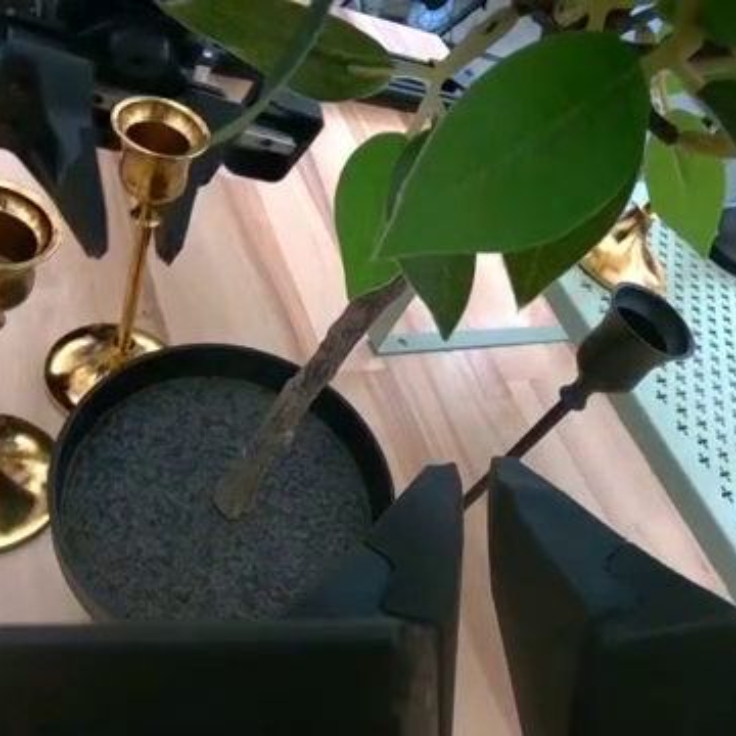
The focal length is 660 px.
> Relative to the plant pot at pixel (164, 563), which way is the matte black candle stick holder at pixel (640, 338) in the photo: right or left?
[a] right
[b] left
a
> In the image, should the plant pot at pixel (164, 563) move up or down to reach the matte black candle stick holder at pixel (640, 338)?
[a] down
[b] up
b
